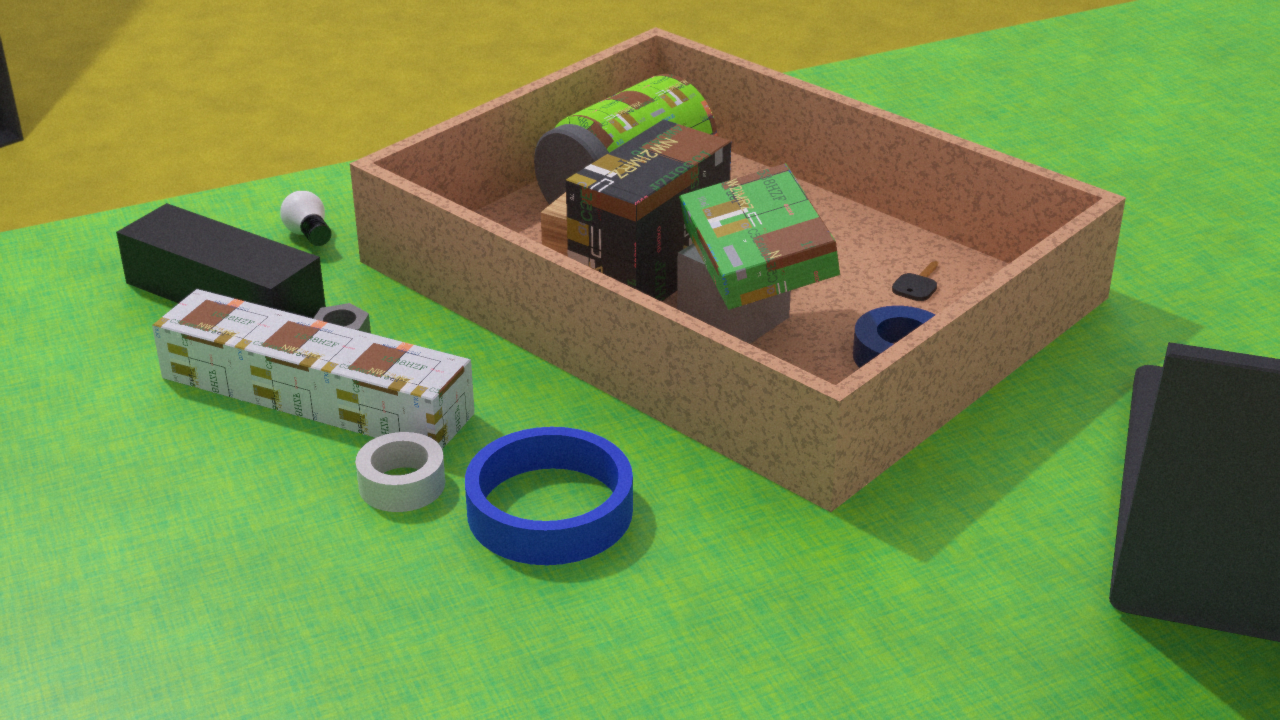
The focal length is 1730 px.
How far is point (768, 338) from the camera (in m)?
1.09
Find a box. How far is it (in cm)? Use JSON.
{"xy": [314, 368], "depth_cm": 100.1}
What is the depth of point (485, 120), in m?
1.20
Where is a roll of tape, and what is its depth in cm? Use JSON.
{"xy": [554, 533], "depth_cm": 90.5}
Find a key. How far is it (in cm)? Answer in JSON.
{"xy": [916, 284], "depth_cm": 113.9}
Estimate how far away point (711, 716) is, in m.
0.83
